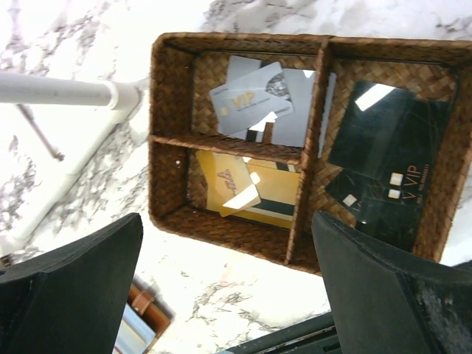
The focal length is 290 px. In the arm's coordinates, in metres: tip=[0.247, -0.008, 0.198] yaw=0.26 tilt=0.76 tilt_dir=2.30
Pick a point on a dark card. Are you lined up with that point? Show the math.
Dark card: at (377, 108)
Going straight down, the gripper lands at: (298, 164)
Offset right in the picture ≈ 0.073 m
Offset up in the picture ≈ 0.056 m
Picture right, in the arm's axes = (cos(yaw), sin(yaw)) = (cos(0.26), sin(0.26)) = (0.966, 0.257)
Picture up, in the arm's axes = (-sin(yaw), cos(yaw)) = (-0.257, 0.966)
Move = offset right * picture right + offset up * picture up = 0.073 * (0.966, 0.257) + 0.056 * (-0.257, 0.966) = (0.056, 0.073) m
Goal = tip + move = (0.247, -0.008) + (0.056, 0.073) = (0.303, 0.065) m
Length of the move = sqrt(0.056^2 + 0.073^2) = 0.092 m
Lined up (within 0.02 m)? 0.092 >= 0.02, so no
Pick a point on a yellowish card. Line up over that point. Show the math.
Yellowish card: at (233, 193)
Going straight down, the gripper lands at: (298, 164)
Offset right in the picture ≈ -0.075 m
Offset up in the picture ≈ -0.037 m
Picture right, in the arm's axes = (cos(yaw), sin(yaw)) = (cos(0.26), sin(0.26)) = (0.966, 0.257)
Picture up, in the arm's axes = (-sin(yaw), cos(yaw)) = (-0.257, 0.966)
Move = offset right * picture right + offset up * picture up = -0.075 * (0.966, 0.257) + (-0.037) * (-0.257, 0.966) = (-0.063, -0.055) m
Goal = tip + move = (0.247, -0.008) + (-0.063, -0.055) = (0.184, -0.063) m
Length of the move = sqrt((-0.063)^2 + (-0.055)^2) = 0.084 m
Lined up already (within 0.02 m)? 0.084 >= 0.02, so no
